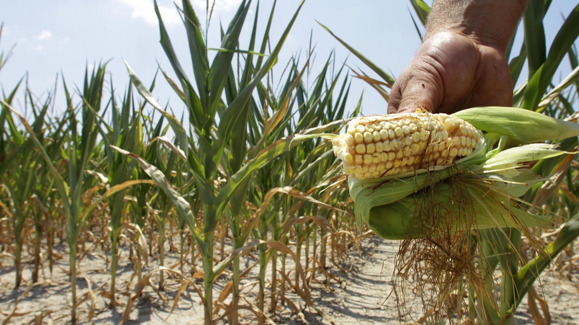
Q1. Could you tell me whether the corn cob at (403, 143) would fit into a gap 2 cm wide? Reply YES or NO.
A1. NO

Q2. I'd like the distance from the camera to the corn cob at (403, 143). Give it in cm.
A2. 41.5 cm

